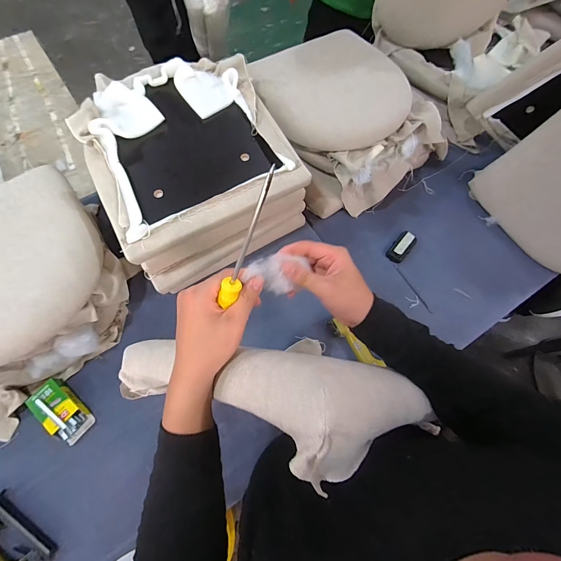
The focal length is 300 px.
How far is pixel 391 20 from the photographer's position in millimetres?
1096

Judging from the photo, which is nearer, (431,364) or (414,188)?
(431,364)

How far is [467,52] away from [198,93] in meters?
0.926

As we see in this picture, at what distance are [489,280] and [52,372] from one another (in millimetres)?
1181

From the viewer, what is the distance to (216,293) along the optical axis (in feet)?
1.141

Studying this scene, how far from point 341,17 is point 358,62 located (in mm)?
519

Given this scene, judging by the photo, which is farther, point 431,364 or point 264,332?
point 264,332

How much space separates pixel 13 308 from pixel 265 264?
1.873 ft

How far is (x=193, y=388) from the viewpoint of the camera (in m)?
0.328

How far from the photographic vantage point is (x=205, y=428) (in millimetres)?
354

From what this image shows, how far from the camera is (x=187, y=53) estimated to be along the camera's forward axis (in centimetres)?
128.6

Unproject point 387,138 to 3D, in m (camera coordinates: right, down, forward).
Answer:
(0.308, -0.412, 0.876)

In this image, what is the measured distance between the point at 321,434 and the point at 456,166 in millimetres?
1112

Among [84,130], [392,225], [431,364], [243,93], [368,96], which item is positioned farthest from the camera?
[392,225]

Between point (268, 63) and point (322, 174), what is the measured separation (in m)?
0.361

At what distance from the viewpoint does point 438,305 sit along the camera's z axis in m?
0.858

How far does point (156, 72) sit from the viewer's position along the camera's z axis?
0.763m

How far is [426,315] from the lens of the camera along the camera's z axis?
0.852 m

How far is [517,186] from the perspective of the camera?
1.028m

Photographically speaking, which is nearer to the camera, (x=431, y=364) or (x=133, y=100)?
(x=431, y=364)

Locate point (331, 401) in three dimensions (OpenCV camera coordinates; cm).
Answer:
(4.2, 10.2, 26.0)

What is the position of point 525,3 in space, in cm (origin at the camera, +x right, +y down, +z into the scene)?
(112.4, -127.1, 137.8)

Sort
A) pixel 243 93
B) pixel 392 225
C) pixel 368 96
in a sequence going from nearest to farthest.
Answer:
1. pixel 243 93
2. pixel 368 96
3. pixel 392 225
